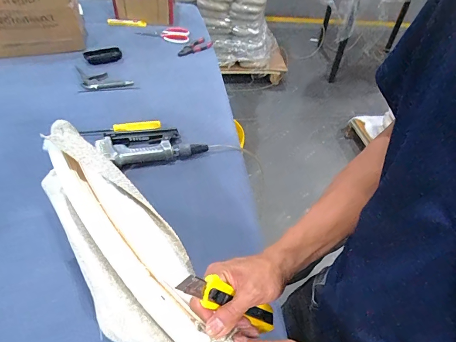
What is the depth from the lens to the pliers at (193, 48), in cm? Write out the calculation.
Edge pixels: (177, 54), (212, 41)
Actual size across the line of sight ≈ 13.1 cm
Size in pixels = √((212 − 177)² + (54 − 41)²) = 37 px
Focal length ≈ 330 px
Distance = focal length × actual size / size in pixels = 330 × 13.1 / 37 = 116.8 cm
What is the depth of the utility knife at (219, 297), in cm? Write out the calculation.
Edge pixels: (184, 279), (273, 329)
Actual size across the line of sight ≈ 11.4 cm
Size in pixels = √((273 − 184)² + (329 − 279)²) = 102 px
Distance = focal length × actual size / size in pixels = 330 × 11.4 / 102 = 36.9 cm
